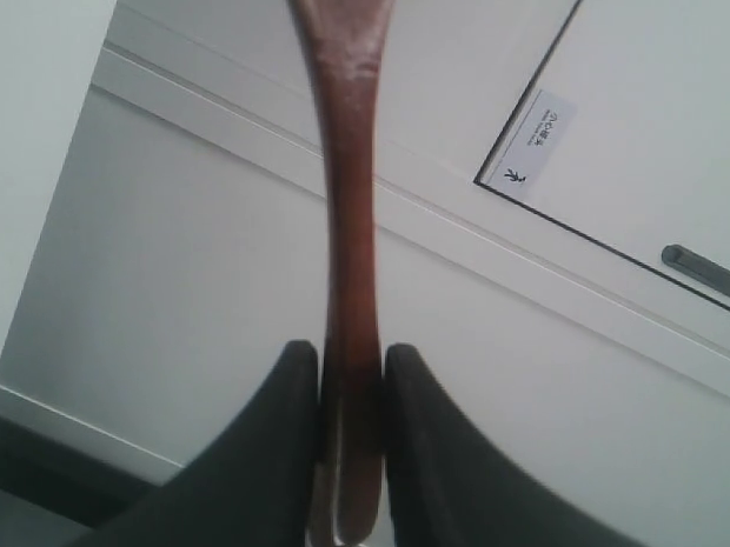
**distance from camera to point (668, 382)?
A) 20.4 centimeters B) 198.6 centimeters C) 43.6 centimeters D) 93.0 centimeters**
D

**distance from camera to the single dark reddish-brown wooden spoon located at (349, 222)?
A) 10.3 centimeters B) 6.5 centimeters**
A

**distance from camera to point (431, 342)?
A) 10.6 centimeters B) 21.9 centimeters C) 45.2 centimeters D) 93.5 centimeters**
D

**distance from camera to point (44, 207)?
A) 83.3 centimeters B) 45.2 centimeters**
B

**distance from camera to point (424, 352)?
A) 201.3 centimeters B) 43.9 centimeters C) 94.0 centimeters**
C

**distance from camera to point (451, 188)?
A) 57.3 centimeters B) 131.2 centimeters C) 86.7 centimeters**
C

